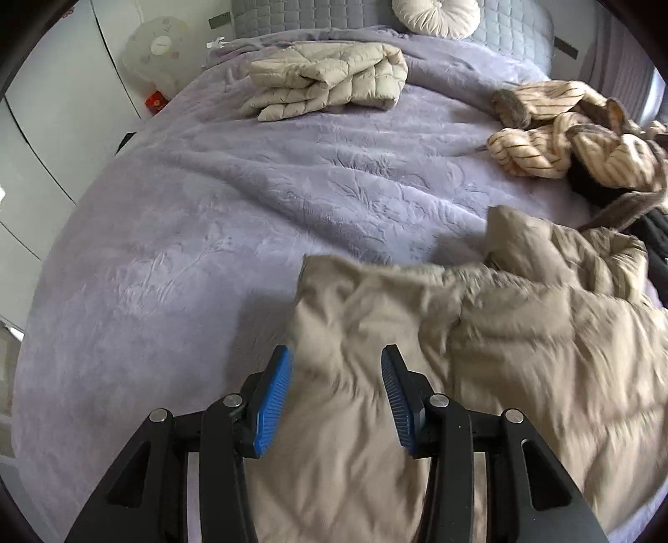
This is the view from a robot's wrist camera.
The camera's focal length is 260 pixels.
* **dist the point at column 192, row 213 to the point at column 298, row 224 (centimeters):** 16.8
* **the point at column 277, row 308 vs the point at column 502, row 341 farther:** point at column 277, row 308
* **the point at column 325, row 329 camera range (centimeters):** 15.7
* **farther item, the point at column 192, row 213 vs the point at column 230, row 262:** point at column 192, row 213
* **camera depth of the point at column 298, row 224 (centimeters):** 27.3
